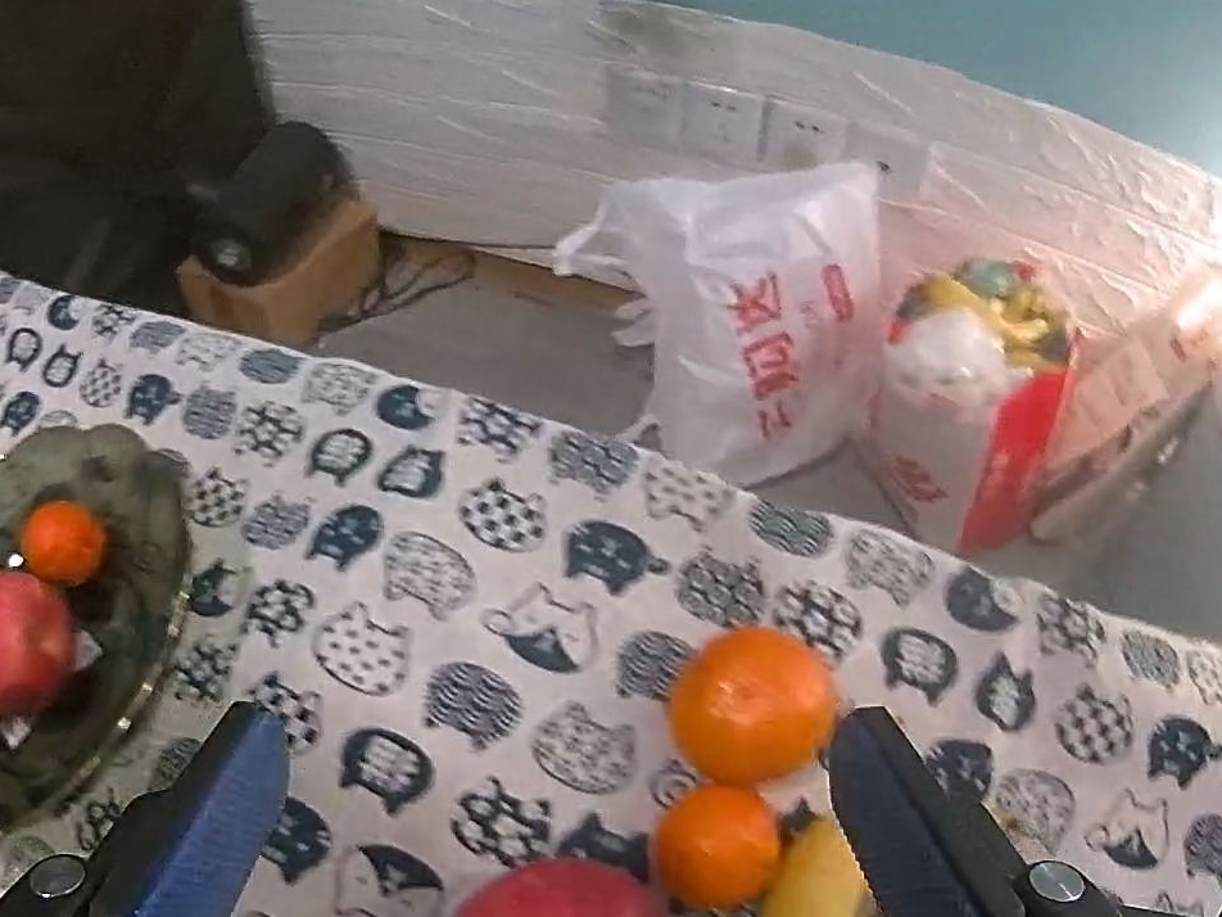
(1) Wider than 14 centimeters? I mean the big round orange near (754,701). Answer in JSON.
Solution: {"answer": false}
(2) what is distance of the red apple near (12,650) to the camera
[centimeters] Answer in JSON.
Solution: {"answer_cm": 29.6}
